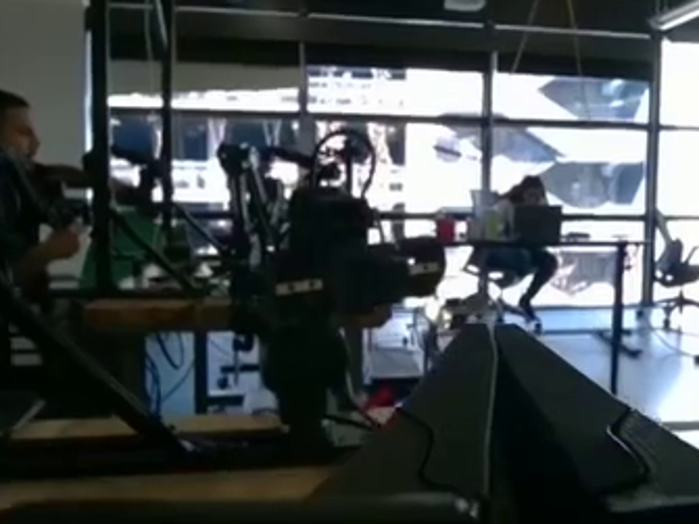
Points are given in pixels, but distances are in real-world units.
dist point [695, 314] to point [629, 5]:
236.8 centimeters
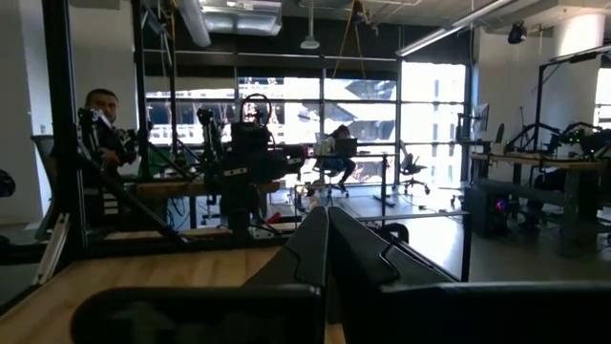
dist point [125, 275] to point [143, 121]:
152.5 centimeters
